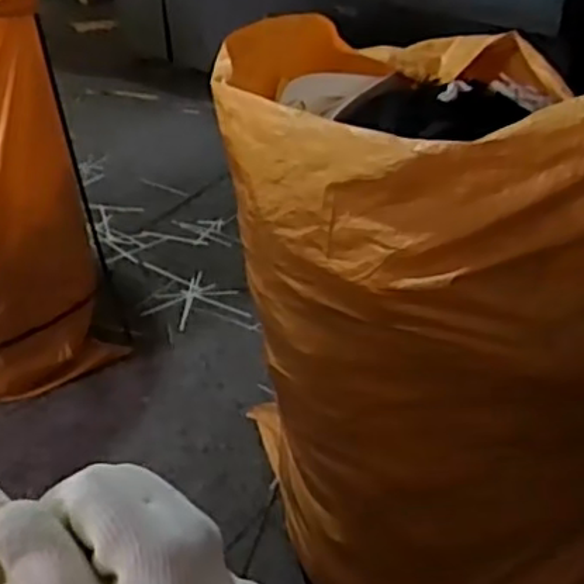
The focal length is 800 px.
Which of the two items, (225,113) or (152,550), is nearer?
(152,550)

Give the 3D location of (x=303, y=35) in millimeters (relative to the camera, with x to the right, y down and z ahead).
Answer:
(21, -483, 1515)

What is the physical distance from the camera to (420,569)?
1433mm

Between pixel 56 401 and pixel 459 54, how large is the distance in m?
1.280

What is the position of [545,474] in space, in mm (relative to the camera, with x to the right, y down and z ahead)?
(409, 296, 1278)

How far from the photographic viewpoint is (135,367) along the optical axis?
2.147m

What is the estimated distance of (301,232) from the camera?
3.914 feet

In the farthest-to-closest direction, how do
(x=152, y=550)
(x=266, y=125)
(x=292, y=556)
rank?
(x=292, y=556) → (x=266, y=125) → (x=152, y=550)

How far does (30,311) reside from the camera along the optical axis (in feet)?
6.288

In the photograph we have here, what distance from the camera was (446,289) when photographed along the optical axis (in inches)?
43.68

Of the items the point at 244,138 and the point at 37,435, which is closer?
the point at 244,138

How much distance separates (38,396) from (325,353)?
3.483 feet

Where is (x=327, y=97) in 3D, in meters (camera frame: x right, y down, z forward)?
(0.068, -0.374, 1.542)

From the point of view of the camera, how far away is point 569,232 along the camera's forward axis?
1.085 metres

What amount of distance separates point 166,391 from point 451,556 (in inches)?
36.64

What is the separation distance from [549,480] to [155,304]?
1392 millimetres

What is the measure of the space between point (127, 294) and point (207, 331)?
281 millimetres

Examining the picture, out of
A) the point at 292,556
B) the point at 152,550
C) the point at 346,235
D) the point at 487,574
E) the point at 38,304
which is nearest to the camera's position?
the point at 152,550

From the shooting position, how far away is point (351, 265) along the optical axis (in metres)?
1.146

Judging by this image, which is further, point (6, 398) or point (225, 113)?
point (6, 398)

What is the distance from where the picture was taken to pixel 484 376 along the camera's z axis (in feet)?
3.918

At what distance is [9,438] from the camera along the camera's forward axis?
77.84 inches

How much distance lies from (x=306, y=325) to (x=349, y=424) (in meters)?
0.181
